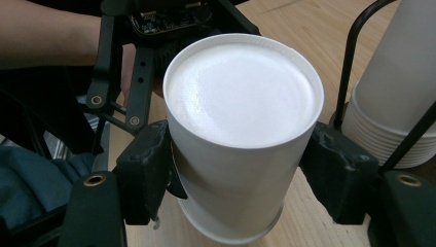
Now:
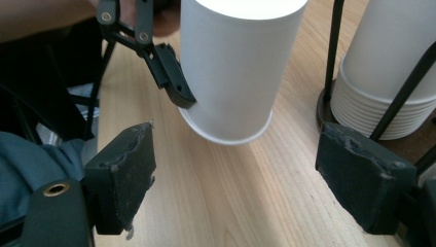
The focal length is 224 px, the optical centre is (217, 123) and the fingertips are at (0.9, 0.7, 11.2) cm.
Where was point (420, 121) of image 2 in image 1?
[433, 153]
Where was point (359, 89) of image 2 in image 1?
[371, 119]
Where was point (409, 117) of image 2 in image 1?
[423, 149]
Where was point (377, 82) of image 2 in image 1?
[389, 117]
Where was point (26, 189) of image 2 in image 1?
[37, 207]
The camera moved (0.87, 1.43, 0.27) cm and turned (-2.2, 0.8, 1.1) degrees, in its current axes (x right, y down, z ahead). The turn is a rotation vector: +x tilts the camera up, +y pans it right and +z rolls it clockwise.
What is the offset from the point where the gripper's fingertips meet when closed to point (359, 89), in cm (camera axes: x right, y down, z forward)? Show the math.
In image 1: (371, 119)
Lens distortion: small
With the camera's turn undone = (371, 119) rotated by (2.2, -0.8, -1.1) degrees = (367, 108)
Disparity in y = 108 - 89 = 19 px
Pixels from centre = 108 - 123 = -15 px
Depth = (focal length × move down - pixels from centre × move ahead) / disparity = (224 × 1.43 - (-15) × 0.27) / 19 = (320.32 - (-4.05)) / 19 = 324.37 / 19 = 17.1 cm
Right of the camera = (x - centre x) × depth / focal length = (359 - 217) × 17.1 / 224 = 10.8 cm
Down from the camera = (y - centre y) × depth / focal length = (89 - 123) × 17.1 / 224 = -2.6 cm
From the fingertips = (right, down, depth) - fingertips = (10.8, -2.6, 17.1) - (0.9, 0.7, 11.2) = (9.9, -3.3, 5.9) cm
Is that point where the fingertips would close? no
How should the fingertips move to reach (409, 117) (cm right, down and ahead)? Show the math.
In image 1: (423, 149)
Lens distortion: small
With the camera's turn undone = (423, 149) rotated by (2.2, -0.8, -1.1) degrees = (417, 136)
Disparity in y = 136 - 117 = 19 px
Pixels from centre = 136 - 123 = 13 px
Depth = (focal length × move down - pixels from centre × move ahead) / disparity = (224 × 1.43 - 13 × 0.27) / 19 = (320.32 - 3.51) / 19 = 316.81 / 19 = 16.7 cm
Right of the camera ≈ 14.5 cm
Down from the camera ≈ -0.4 cm
From the fingertips = (right, down, depth) - fingertips = (14.5, -0.4, 16.7) - (0.9, 0.7, 11.2) = (13.6, -1.1, 5.5) cm
Is that point where the fingertips would close? no
